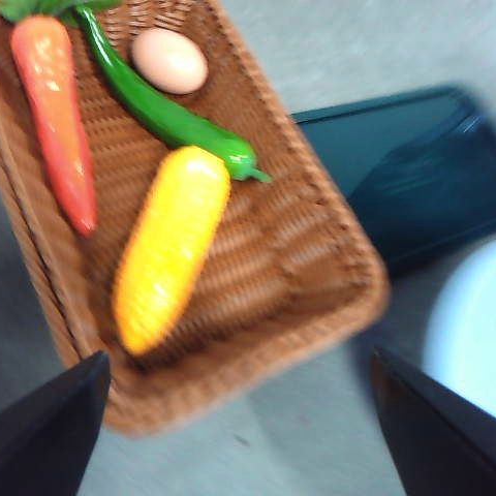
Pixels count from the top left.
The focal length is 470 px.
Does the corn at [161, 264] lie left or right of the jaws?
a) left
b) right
a
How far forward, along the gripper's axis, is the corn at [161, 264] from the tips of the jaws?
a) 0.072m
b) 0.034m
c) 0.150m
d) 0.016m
c
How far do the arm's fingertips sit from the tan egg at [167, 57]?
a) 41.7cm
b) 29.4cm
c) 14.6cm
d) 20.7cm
b
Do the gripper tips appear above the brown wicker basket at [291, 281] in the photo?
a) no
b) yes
a
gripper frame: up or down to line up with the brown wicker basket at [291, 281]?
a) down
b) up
a
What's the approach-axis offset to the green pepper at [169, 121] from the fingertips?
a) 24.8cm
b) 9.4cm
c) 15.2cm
a
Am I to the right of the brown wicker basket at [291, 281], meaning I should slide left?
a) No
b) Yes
a
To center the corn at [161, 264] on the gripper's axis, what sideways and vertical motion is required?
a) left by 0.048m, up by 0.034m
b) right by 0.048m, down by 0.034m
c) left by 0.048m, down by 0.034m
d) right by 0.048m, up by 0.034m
c
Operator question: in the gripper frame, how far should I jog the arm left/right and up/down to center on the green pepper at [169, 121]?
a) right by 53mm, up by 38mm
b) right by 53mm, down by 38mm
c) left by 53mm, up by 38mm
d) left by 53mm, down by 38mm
c
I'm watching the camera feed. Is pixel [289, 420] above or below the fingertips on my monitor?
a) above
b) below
b
